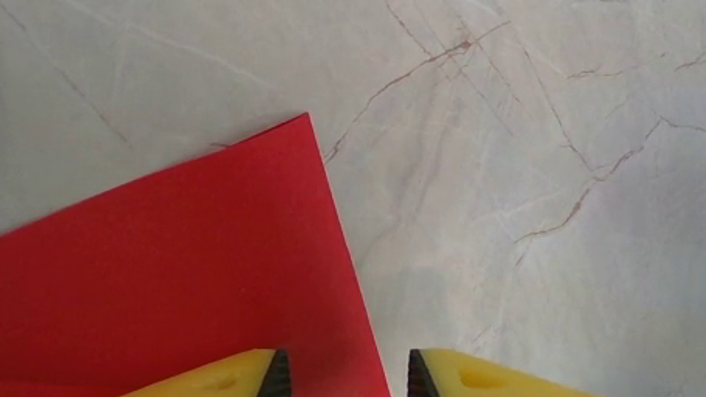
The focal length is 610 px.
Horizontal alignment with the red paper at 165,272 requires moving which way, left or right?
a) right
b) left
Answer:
b
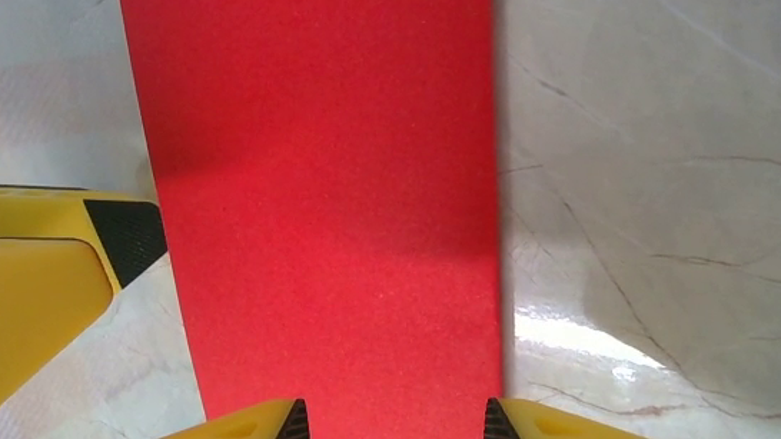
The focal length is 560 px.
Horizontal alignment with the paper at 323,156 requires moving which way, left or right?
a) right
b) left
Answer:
b
